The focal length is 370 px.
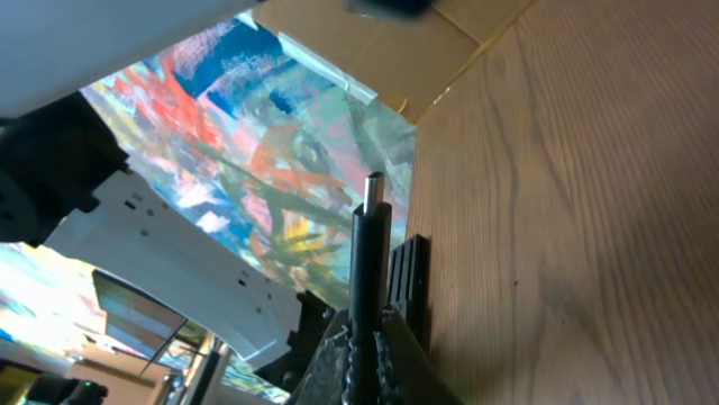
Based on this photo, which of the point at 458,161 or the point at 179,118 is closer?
the point at 458,161

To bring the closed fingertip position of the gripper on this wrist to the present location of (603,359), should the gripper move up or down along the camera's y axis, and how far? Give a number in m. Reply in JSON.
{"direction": "down", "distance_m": 0.074}

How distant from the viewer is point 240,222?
4.220 ft

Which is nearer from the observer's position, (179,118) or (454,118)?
(454,118)

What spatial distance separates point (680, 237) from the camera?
0.800 feet

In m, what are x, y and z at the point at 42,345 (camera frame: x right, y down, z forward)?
(-3.102, 1.435, 3.571)

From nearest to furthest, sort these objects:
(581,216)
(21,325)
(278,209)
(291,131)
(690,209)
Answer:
(690,209) < (581,216) < (291,131) < (278,209) < (21,325)

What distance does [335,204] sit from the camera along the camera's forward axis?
1106 millimetres

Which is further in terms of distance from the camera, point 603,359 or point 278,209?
point 278,209

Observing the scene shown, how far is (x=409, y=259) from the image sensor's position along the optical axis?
0.512 meters

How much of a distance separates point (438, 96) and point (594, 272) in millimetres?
563

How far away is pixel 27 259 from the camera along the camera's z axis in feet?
7.165

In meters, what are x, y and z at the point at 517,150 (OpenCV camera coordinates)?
(0.199, -0.062, 0.448)

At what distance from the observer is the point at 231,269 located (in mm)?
310

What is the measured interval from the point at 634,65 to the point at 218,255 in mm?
428

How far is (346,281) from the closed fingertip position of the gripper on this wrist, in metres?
1.351

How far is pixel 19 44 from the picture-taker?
0.174 metres

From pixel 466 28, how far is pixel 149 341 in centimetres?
225.9

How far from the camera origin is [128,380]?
3.660 metres

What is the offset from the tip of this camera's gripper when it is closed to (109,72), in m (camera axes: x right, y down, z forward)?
(-0.133, -0.104, 0.101)

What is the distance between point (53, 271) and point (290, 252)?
6.168ft

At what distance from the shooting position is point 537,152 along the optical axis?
41.5 cm

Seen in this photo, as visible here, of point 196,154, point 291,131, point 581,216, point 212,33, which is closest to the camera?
point 581,216

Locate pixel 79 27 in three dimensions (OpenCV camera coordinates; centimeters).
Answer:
(-13.1, -8.2, 17.0)

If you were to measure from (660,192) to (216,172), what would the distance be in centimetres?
106.7

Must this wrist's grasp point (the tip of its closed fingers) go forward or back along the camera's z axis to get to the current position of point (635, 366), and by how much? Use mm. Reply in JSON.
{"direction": "forward", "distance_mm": 135}

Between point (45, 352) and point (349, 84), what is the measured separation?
15.414 feet
